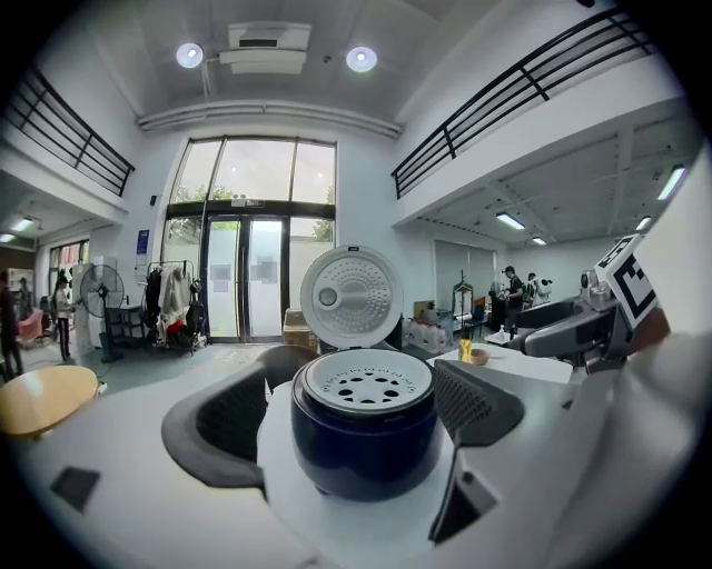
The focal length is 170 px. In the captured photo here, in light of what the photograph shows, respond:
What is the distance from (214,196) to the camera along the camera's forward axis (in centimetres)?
278.4

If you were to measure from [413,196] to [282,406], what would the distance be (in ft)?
11.533

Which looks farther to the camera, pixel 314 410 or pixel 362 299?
pixel 362 299

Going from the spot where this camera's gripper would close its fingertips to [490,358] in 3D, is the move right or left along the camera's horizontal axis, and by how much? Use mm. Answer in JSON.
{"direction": "right", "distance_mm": 720}

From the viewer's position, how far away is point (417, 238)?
4.044 metres

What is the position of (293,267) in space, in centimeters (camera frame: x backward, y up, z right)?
(-335.8, 31.4, -127.7)

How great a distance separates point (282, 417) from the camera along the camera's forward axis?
16.07 inches

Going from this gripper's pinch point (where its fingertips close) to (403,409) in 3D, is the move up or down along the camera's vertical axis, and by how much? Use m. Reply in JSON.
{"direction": "down", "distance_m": 0.116}

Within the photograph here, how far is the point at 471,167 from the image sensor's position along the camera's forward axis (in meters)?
1.738

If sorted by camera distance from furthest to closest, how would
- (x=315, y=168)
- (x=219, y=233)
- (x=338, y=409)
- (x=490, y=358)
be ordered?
(x=315, y=168) > (x=219, y=233) > (x=490, y=358) > (x=338, y=409)

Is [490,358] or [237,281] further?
[237,281]

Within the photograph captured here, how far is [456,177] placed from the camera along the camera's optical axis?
1987 mm

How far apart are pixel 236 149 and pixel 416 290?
219.62 inches

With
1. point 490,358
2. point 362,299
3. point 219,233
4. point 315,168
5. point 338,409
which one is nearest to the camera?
point 338,409

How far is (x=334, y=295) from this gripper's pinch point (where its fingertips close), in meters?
0.339

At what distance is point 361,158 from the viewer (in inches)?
141.98

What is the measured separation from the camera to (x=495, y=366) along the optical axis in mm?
642

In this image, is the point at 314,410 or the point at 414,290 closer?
the point at 314,410

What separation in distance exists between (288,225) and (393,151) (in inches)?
136.64

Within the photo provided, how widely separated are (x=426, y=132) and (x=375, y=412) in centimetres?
437.9

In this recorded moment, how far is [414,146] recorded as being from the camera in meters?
3.123

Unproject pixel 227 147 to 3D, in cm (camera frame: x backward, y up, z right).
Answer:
(-283.2, 326.1, -307.0)

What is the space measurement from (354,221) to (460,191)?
83.13 inches

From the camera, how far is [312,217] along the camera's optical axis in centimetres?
346.4

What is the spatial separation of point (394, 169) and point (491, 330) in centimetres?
542.5

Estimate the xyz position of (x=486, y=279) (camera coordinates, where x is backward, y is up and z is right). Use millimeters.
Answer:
(-5132, 106, 4640)

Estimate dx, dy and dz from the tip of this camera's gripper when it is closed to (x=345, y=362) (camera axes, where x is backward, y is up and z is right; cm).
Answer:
(-25.8, -13.2, -3.1)
